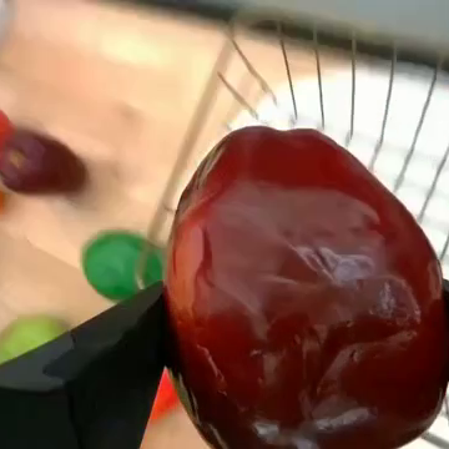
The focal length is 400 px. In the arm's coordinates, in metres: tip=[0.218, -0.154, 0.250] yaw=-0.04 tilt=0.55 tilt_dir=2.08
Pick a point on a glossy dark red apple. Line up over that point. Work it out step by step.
Glossy dark red apple: pixel (306, 287)
Where the gripper would land: (297, 295)
Error right in the picture ≈ 0.009 m
Error up in the picture ≈ 0.003 m
Picture right, in the arm's axes = (cos(yaw), sin(yaw)) = (cos(-0.04), sin(-0.04)) = (0.999, -0.040)
Picture up, in the arm's axes = (-sin(yaw), cos(yaw)) = (0.040, 0.999)
Move = error right * picture right + error up * picture up = 0.009 * (0.999, -0.040) + 0.003 * (0.040, 0.999) = (0.009, 0.003) m
Target = tip + move = (0.218, -0.154) + (0.009, 0.003) = (0.227, -0.151) m
Distance to move = sqrt(0.009^2 + 0.003^2) = 0.009 m
Lined up to begin with (within 0.02 m)? 0.009 < 0.02, so yes
